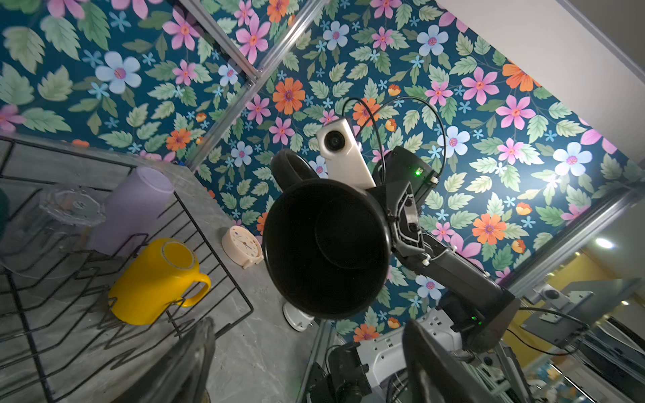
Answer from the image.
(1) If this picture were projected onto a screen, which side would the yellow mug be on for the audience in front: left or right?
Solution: left
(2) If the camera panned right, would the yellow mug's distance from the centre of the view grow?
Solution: yes
